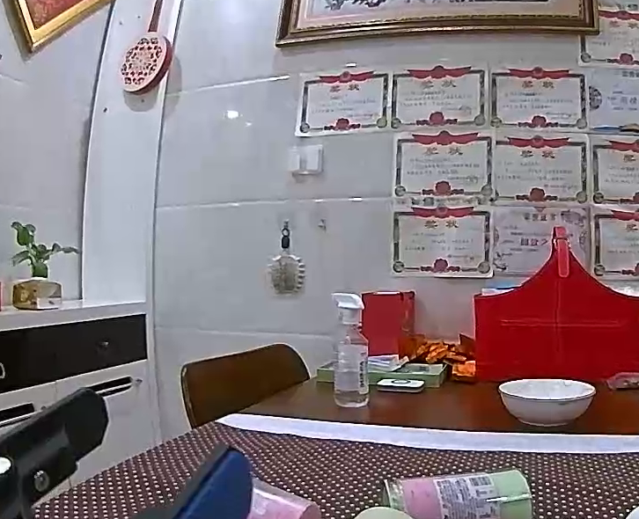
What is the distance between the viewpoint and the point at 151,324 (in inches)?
70.75

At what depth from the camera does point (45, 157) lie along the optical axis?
1.729 metres

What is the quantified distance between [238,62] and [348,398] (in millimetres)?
1205

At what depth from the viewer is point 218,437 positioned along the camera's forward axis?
0.817 meters

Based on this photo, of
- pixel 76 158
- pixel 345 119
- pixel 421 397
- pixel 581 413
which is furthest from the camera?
pixel 76 158

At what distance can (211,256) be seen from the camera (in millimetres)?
1724

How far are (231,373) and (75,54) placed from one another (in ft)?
4.701

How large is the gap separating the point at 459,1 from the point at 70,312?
4.707 ft

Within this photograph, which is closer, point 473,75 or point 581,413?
point 581,413

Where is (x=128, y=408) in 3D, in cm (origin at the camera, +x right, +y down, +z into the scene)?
(-64.4, 45.9, 164.8)

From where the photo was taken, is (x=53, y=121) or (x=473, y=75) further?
(x=53, y=121)

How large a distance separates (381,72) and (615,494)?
4.391 feet

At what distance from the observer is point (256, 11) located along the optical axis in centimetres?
171.8

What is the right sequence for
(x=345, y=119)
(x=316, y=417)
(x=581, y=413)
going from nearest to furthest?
1. (x=581, y=413)
2. (x=316, y=417)
3. (x=345, y=119)

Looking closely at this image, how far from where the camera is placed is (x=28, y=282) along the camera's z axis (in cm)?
137.6

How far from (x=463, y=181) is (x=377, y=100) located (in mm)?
357

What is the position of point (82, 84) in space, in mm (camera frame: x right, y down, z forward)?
(-944, -654, 1876)

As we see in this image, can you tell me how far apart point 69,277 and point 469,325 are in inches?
55.31

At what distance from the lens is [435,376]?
3.924 ft

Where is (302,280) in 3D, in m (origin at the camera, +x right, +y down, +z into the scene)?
(-0.051, 0.059, 1.606)

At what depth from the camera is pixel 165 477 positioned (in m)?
0.636

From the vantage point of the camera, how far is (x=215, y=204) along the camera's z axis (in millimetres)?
1727

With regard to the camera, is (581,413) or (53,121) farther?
(53,121)
